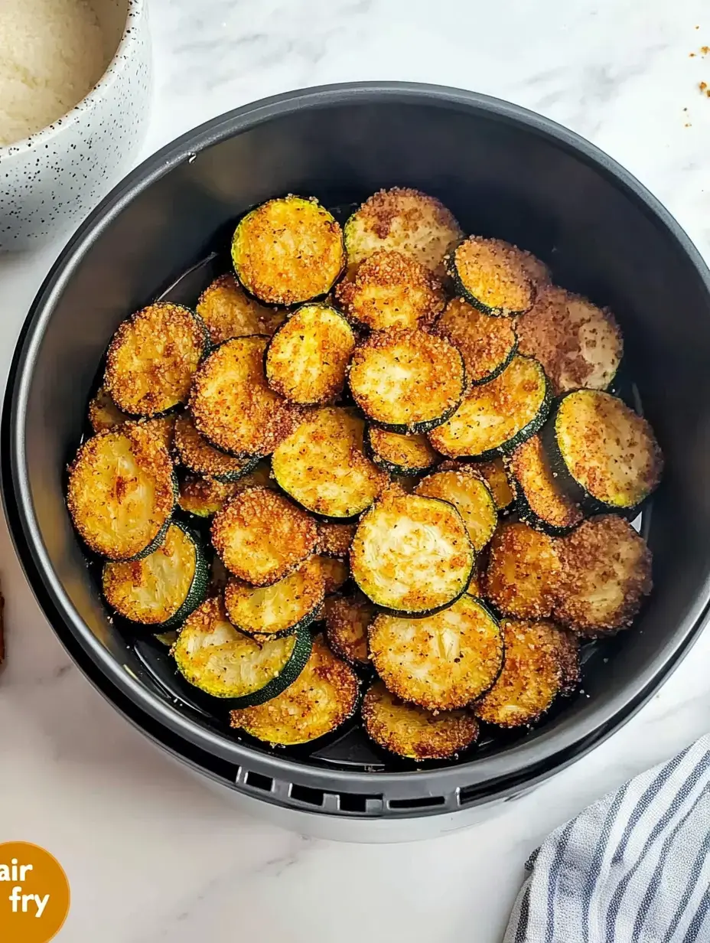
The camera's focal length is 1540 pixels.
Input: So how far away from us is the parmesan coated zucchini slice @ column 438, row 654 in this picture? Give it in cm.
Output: Roughly 54.3 cm.
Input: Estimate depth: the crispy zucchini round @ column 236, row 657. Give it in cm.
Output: Estimated at 54.4 cm.
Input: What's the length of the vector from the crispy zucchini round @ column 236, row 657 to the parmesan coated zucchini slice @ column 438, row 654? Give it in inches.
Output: Roughly 2.8 in in a straight line.
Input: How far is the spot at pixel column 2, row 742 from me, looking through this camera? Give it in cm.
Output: It's about 58.3 cm away.
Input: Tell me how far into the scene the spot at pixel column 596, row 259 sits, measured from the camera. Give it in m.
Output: Roughly 0.573 m.
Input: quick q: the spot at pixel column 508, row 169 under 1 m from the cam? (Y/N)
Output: Y
